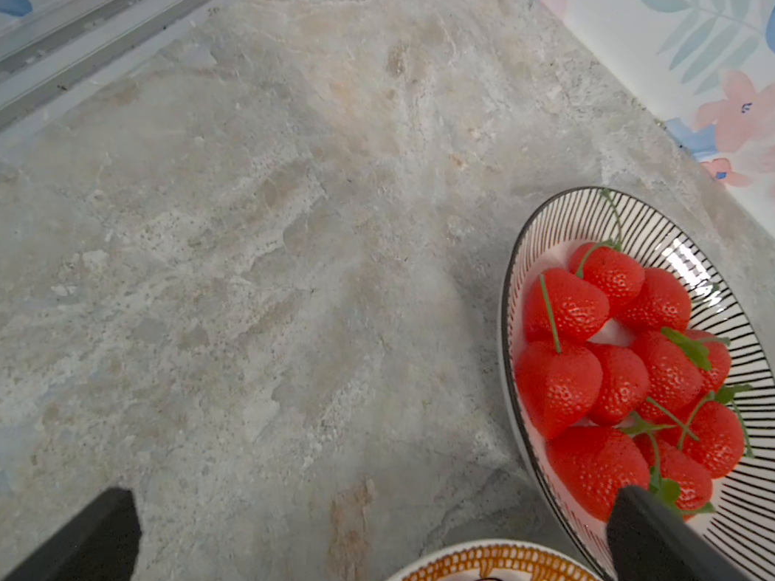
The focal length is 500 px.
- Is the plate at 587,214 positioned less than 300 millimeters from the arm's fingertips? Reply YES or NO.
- YES
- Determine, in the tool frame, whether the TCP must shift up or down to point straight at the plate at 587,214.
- down
